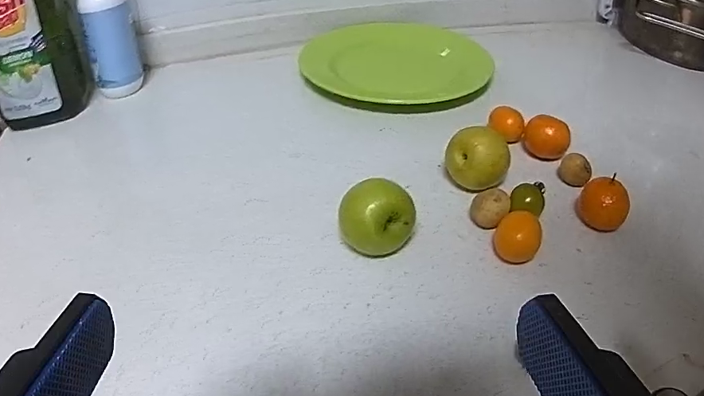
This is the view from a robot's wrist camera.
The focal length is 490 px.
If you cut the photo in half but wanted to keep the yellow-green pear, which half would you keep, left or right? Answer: right
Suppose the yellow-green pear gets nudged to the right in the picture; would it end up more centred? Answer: no
